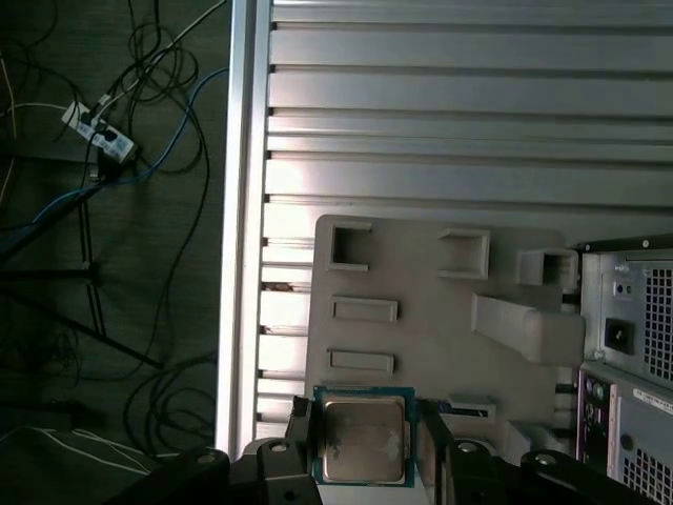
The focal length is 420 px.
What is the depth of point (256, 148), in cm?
37.9
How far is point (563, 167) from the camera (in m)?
0.37
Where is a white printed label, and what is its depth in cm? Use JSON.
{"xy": [641, 395], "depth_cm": 27.5}
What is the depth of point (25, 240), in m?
0.96
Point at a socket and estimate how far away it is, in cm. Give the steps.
Pixel: (116, 144)
Edge pixels: (68, 109), (132, 157)
Size in pixels = √((132 − 68)² + (157 − 109)²) = 80 px
True size ≈ 23.8 cm
Distance = focal length × true size / size in pixels = 420 × 23.8 / 80 = 125.0 cm
